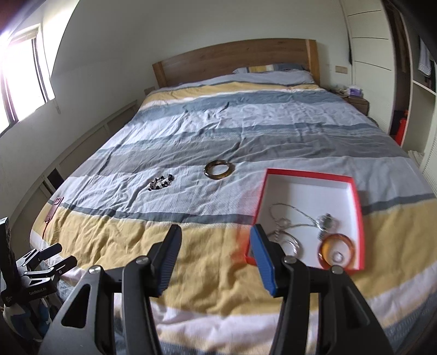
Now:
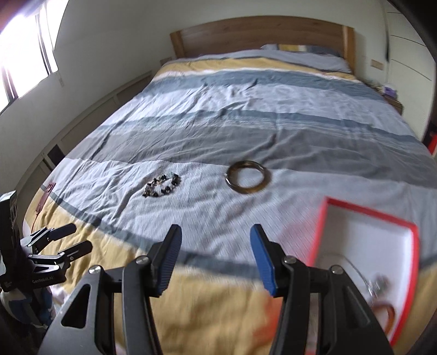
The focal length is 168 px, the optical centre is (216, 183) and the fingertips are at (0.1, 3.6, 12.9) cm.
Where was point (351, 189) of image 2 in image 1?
[293, 166]
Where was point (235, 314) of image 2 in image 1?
[216, 246]
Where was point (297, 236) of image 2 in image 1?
[253, 196]
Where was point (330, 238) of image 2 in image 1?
[275, 195]
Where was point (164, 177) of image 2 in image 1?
[162, 177]
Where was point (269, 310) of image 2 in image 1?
[238, 239]
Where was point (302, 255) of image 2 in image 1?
[256, 206]
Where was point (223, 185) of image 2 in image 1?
[203, 176]
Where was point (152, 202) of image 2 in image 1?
[155, 193]
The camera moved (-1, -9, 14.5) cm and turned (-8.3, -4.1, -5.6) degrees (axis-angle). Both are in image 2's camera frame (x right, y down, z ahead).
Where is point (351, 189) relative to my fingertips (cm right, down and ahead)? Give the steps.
In image 1: (293, 166)
Lens distortion: too large to triangulate
Depth ≈ 22.9 cm
Right of the camera ≈ 24.4 cm
Down from the camera ≈ 1.0 cm
From the fingertips = (right, down, depth) - fingertips = (24.4, 1.0, 22.9) - (0.1, 3.6, 12.9) = (24.3, -2.6, 10.0) cm
Would the fingertips close on that exact spot? no
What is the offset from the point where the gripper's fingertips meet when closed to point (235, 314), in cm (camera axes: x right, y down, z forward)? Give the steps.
In image 1: (216, 246)
Lens distortion: too large to triangulate
Depth ≈ 15.7 cm
Right of the camera ≈ 2.3 cm
Down from the camera ≈ 15.9 cm
From the fingertips = (right, down, depth) - fingertips = (2.3, 15.9, 15.7) - (0.1, 3.6, 12.9) = (2.2, 12.3, 2.8) cm
Would the fingertips close on that exact spot? no
